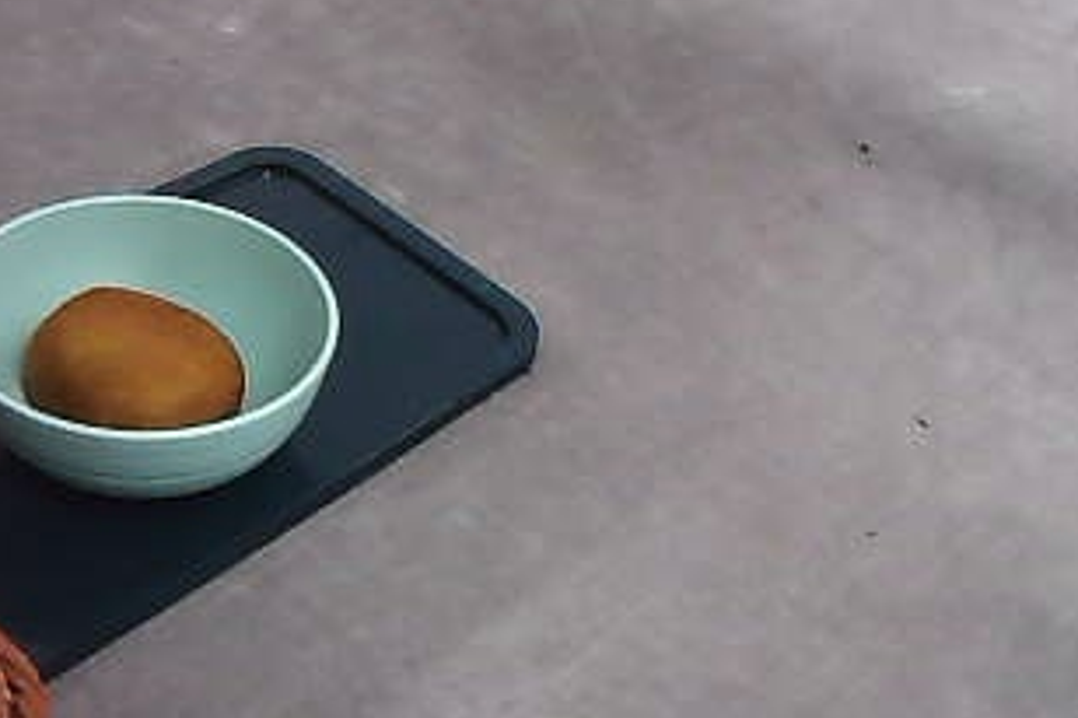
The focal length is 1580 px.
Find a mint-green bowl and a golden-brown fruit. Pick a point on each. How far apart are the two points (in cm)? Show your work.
Mint-green bowl: pixel (152, 460), depth ~ 49.6 cm
Golden-brown fruit: pixel (138, 359), depth ~ 51.8 cm
Difference across the image ~ 3.5 cm
Depth difference = 51.8 - 49.6 = 2.2 cm
Straight-line distance = sqrt(difference across the image**2 + depth difference**2) = sqrt(3.5**2 + 2.2**2) = 4.1 cm
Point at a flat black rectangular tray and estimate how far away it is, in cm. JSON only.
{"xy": [414, 337], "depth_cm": 62.5}
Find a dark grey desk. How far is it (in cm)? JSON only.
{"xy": [747, 215], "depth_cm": 74.0}
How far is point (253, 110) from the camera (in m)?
0.71
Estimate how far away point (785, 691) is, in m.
0.54
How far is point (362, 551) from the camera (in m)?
0.55
